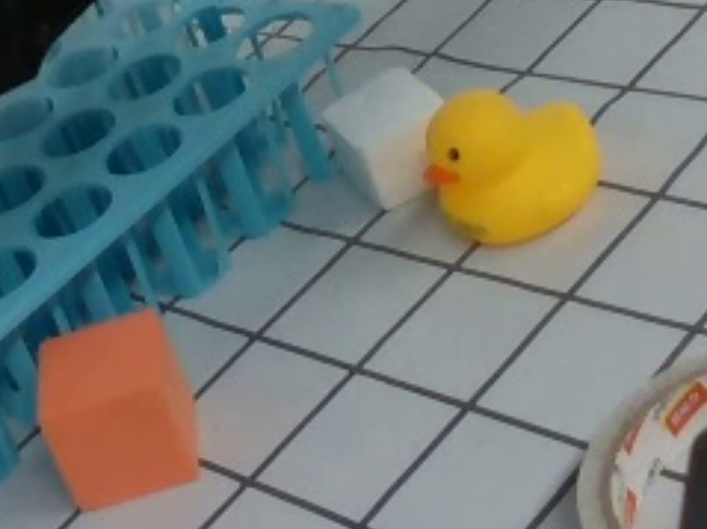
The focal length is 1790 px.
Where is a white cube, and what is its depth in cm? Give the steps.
Location: (380, 122)
Edge pixels: (362, 87), (424, 187)
Apparent size = sqrt((424 - 362)^2 + (187 - 87)^2) = 118 px
Real size ≈ 3.8 cm
Depth = focal length * real size / apparent size = 1790 * 3.8 / 118 = 57.6 cm
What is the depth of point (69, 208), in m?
0.547
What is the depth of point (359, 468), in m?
0.468
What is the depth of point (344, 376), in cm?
50.2
